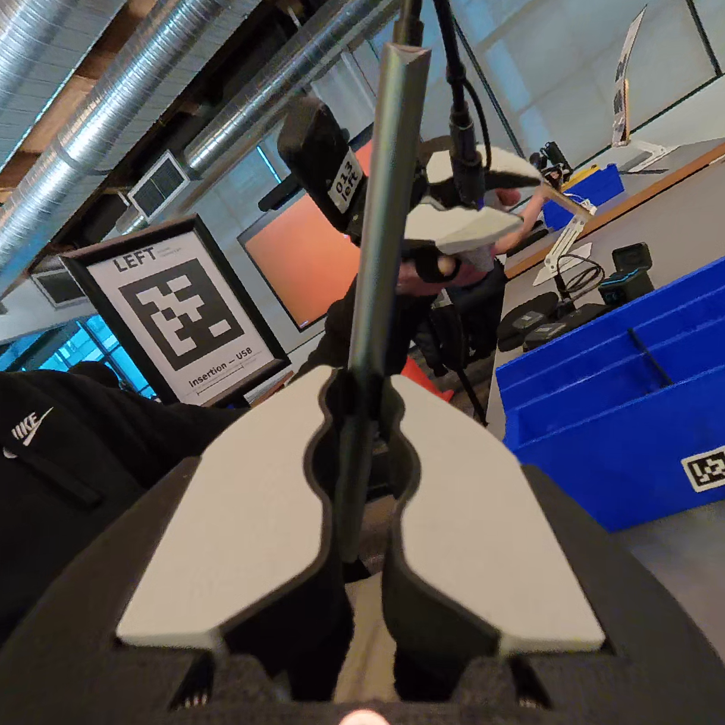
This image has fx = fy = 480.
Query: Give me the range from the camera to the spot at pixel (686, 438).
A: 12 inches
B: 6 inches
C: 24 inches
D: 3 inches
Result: A
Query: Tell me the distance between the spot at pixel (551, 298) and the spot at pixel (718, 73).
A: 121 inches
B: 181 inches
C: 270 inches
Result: B
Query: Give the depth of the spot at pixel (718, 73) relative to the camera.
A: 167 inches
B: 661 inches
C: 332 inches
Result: A
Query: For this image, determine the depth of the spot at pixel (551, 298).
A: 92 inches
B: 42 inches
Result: B
